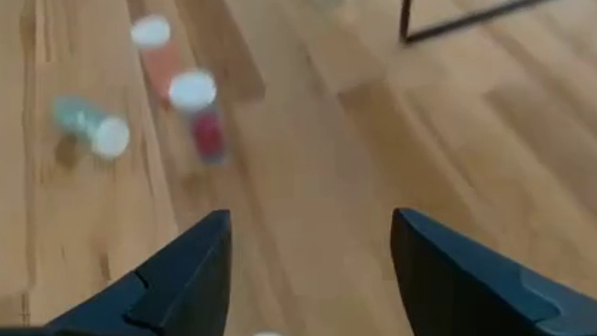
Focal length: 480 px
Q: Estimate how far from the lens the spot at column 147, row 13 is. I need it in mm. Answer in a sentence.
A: The range from the camera to the spot at column 147, row 13 is 424 mm.
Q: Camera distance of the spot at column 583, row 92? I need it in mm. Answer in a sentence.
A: The picture puts the spot at column 583, row 92 at a depth of 331 mm.
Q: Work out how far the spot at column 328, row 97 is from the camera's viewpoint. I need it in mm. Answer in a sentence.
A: Measured from the camera, the spot at column 328, row 97 is 345 mm away.
